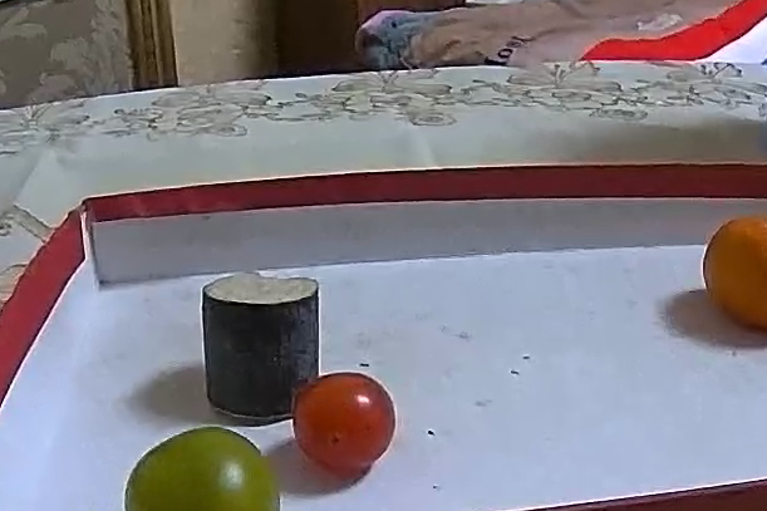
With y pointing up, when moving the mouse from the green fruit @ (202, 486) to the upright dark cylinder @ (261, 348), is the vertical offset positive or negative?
positive
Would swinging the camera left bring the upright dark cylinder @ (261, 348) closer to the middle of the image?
yes
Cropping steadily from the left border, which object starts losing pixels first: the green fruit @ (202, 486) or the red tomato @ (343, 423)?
the green fruit
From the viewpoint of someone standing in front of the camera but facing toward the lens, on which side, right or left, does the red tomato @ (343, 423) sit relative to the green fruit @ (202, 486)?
left
